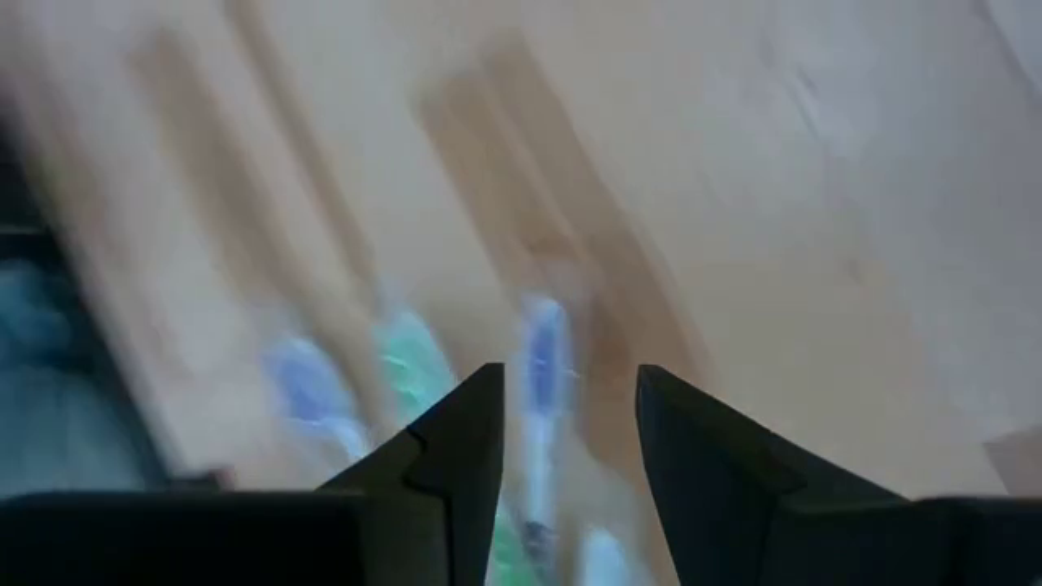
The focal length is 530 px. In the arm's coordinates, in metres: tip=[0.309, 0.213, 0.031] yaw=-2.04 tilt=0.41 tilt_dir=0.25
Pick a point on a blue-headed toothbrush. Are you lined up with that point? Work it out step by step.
Blue-headed toothbrush: at (544, 383)
Where the gripper would land: (597, 353)
Offset right in the picture ≈ -0.014 m
Offset up in the picture ≈ -0.009 m
Picture right, in the arm's axes = (cos(yaw), sin(yaw)) = (cos(-2.04), sin(-2.04)) = (-0.452, -0.892)
Picture up, in the arm's axes = (-sin(yaw), cos(yaw)) = (0.892, -0.452)
Move = offset right * picture right + offset up * picture up = -0.014 * (-0.452, -0.892) + (-0.009) * (0.892, -0.452) = (-0.002, 0.017) m
Target = tip + move = (0.309, 0.213) + (-0.002, 0.017) = (0.307, 0.230) m
Distance to move = sqrt((-0.002)^2 + 0.017^2) = 0.017 m
Lined up (within 0.02 m)? 0.017 < 0.02, so yes
